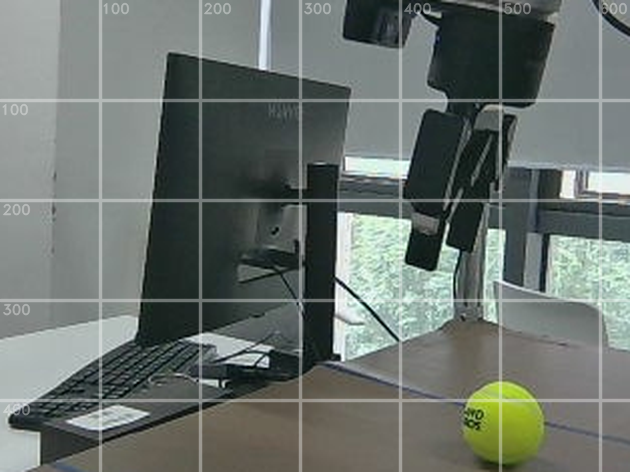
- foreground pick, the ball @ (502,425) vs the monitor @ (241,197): ball
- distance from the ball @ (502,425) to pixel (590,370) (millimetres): 391
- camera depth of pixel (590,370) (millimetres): 1132
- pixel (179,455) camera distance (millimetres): 771
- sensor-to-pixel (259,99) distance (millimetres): 1143
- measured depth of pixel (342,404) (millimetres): 936
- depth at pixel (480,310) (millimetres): 1396
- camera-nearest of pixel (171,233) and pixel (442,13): pixel (442,13)
